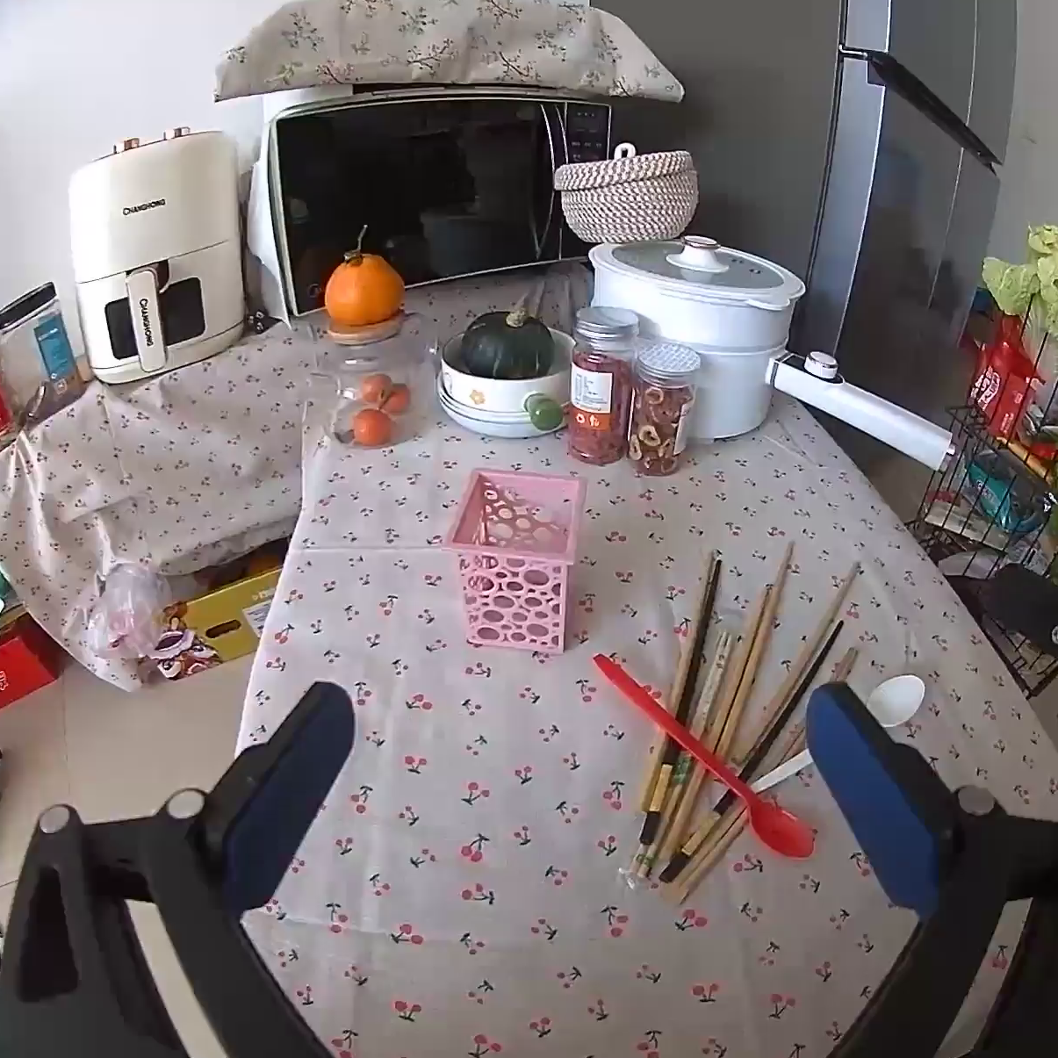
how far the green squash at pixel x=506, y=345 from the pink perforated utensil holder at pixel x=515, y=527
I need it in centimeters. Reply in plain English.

The pink perforated utensil holder at pixel x=515, y=527 lies at a distance from the green squash at pixel x=506, y=345 of about 23.5 centimeters.

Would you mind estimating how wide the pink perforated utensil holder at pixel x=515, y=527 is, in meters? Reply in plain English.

The pink perforated utensil holder at pixel x=515, y=527 measures 0.064 meters across.

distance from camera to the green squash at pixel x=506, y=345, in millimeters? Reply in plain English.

The distance from the camera to the green squash at pixel x=506, y=345 is 520 millimeters.

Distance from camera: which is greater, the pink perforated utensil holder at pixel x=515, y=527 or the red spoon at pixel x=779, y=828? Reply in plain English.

Ranking the pink perforated utensil holder at pixel x=515, y=527 and the red spoon at pixel x=779, y=828 by depth, the farther comes out as the pink perforated utensil holder.

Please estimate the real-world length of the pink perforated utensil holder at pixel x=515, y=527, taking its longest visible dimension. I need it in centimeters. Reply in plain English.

At full length, the pink perforated utensil holder at pixel x=515, y=527 measures close to 11.9 centimeters.

